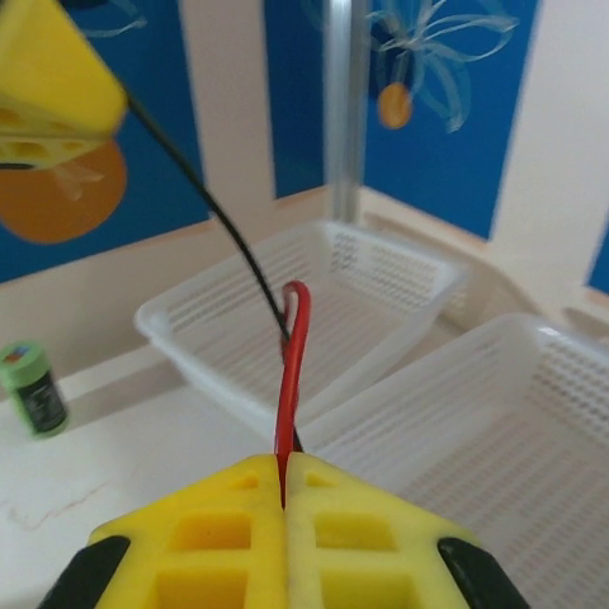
- How much distance separates the camera from the white basket seen at column 523, row 432? [mm]
= 528
- I want to know how far the small green bottle is from the camera. [mm]
= 510
